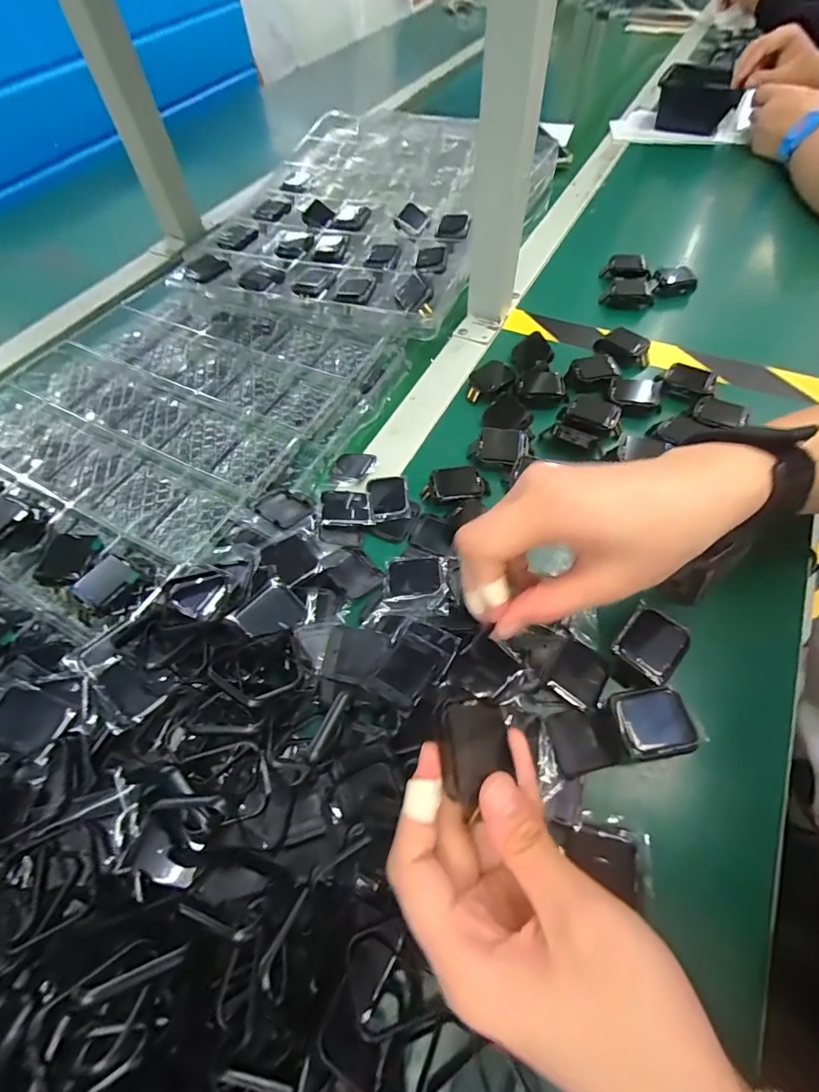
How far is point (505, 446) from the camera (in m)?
0.365
